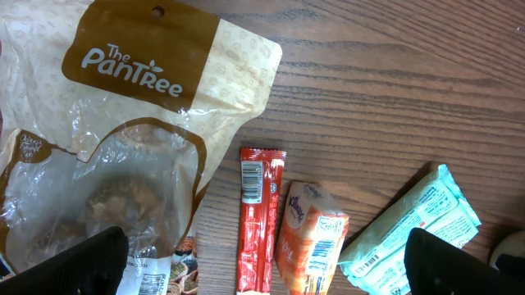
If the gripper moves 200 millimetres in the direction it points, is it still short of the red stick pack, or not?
no
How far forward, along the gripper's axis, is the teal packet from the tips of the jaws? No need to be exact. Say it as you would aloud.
one hundred eight millimetres
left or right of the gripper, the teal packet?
right
